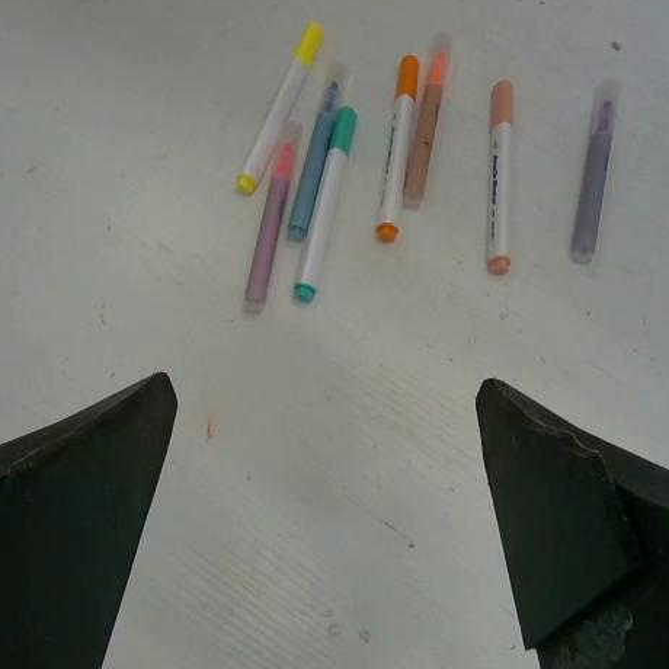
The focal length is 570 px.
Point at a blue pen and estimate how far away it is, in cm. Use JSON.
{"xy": [304, 204], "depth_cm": 32.9}
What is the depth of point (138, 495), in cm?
12.8
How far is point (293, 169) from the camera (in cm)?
34.2
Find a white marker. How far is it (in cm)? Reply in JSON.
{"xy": [336, 160], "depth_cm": 33.4}
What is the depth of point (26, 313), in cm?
32.6
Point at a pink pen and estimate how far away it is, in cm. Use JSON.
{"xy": [255, 297], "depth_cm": 31.6}
